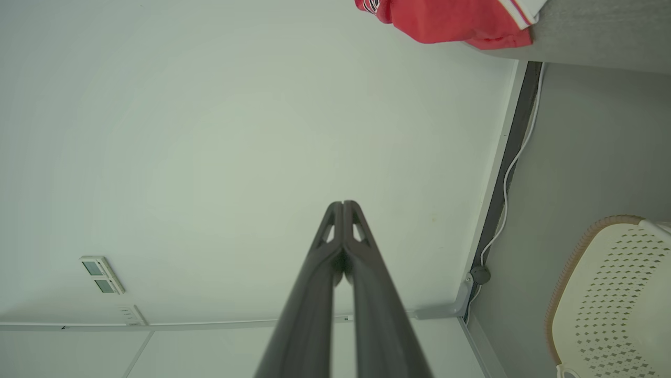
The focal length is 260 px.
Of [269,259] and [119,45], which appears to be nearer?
[119,45]

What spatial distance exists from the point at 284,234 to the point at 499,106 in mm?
629

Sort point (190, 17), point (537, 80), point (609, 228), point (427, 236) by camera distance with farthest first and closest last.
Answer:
point (427, 236)
point (537, 80)
point (190, 17)
point (609, 228)

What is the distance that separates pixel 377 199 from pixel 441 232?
231 mm

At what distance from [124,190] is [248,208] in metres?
0.304

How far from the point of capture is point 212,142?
1.940 feet

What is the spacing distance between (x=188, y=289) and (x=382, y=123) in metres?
0.775

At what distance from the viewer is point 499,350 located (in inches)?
29.56

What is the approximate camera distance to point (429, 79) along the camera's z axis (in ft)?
1.830

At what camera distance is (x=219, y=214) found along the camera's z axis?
682 mm

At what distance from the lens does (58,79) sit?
49.8cm

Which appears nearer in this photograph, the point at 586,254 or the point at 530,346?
the point at 586,254

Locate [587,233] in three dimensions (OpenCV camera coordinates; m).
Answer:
(0.352, 0.065, 0.348)

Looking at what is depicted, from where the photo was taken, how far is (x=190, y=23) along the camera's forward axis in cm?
47.4

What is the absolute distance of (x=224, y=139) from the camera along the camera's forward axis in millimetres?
590

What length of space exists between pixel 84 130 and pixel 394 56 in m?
0.696

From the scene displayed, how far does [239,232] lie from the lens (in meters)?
0.717

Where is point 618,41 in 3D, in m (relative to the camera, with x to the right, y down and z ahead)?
(0.174, -0.090, 0.148)

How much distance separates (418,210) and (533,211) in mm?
265

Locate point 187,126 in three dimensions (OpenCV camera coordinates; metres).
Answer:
(-0.326, -0.134, 0.569)

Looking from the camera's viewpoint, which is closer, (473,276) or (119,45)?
(119,45)

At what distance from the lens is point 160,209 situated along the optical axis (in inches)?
26.18

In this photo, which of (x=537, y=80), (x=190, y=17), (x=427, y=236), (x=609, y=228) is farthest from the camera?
(x=427, y=236)
